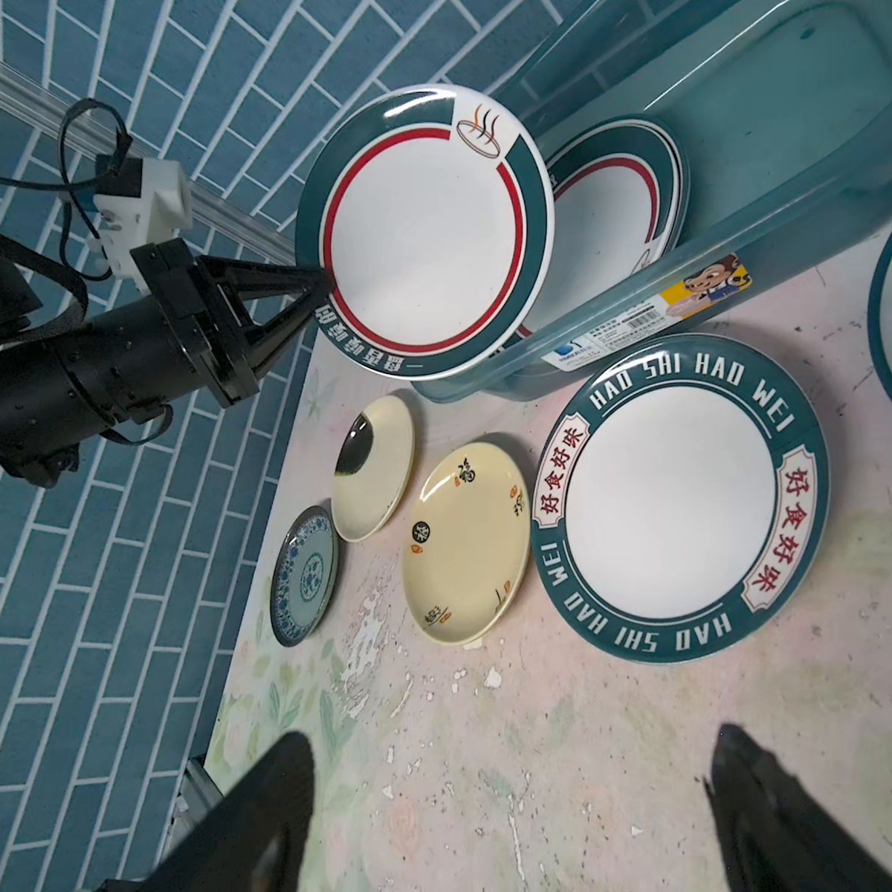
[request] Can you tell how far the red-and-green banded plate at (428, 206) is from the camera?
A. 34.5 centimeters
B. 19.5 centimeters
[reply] A
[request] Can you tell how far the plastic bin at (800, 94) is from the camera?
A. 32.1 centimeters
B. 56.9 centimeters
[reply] A
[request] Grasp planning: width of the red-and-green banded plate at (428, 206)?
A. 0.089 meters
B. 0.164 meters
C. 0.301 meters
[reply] B
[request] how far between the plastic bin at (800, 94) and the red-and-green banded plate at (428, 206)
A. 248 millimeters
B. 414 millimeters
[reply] A
